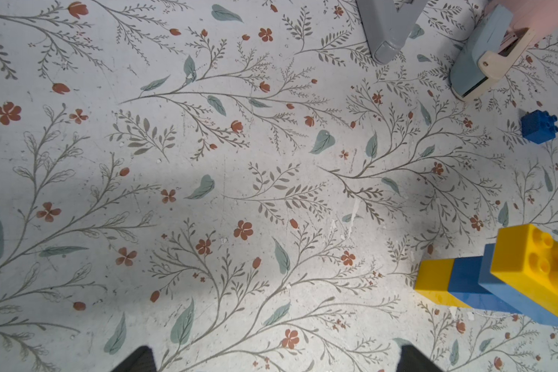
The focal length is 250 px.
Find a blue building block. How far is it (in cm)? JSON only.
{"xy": [539, 129], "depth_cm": 34.2}
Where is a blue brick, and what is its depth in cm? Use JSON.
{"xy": [464, 287], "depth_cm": 21.4}
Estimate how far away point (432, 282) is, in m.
0.243
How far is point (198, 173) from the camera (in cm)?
22.3
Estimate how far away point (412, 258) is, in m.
0.267
